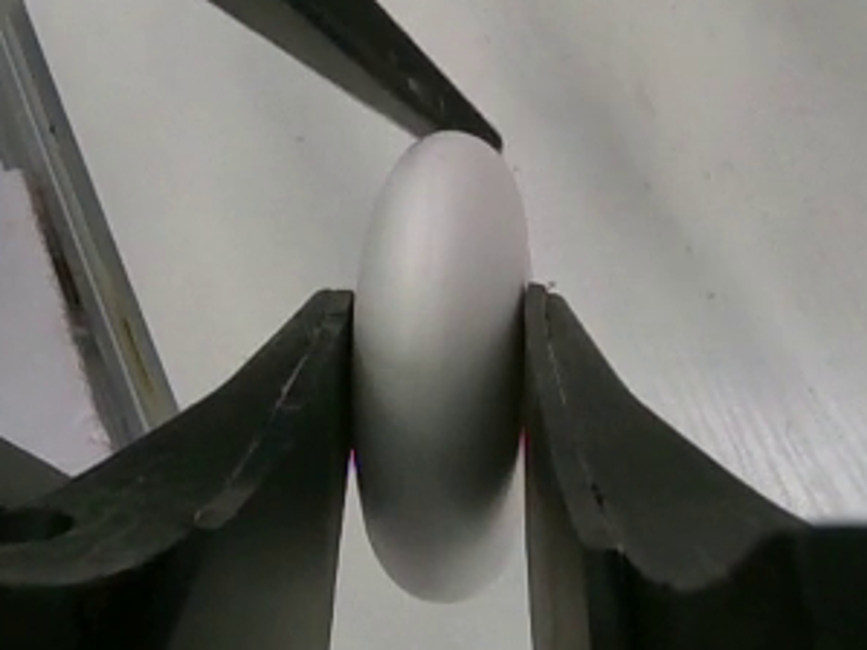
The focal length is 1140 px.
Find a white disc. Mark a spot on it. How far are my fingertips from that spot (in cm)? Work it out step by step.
Where the fingertips would meet: pixel (442, 315), depth ≈ 14.9 cm
White disc: pixel (439, 224), depth ≈ 12.8 cm
Ahead = object depth - fingertip depth = 12.8 - 14.9 = -2.1 cm
Right of the fingertips ≈ 0.0 cm
Down from the fingertips ≈ -1.2 cm
Distance = √(ahead² + right² + down²) = √((-2.1)² + 0.0² + (-1.2)²) = 2.4 cm
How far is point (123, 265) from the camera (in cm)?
44.5
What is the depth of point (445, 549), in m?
0.133
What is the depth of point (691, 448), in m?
0.093
